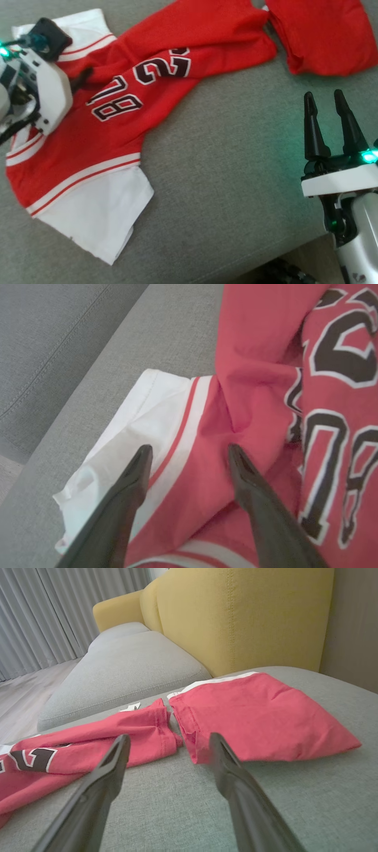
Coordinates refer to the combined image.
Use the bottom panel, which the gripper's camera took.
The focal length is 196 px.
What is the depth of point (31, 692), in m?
2.180
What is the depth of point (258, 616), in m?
0.470
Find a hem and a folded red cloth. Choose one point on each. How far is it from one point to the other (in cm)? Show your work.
Hem: at (163, 724), depth ≈ 25.5 cm
Folded red cloth: at (262, 716), depth ≈ 20.7 cm
Offset across the image ≈ 10.6 cm
Depth offset = 25.5 − 20.7 = 4.8 cm
Total distance = √(offset across the image² + depth offset²) = √(10.6² + 4.8²) = 11.6 cm
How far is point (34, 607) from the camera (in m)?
2.895
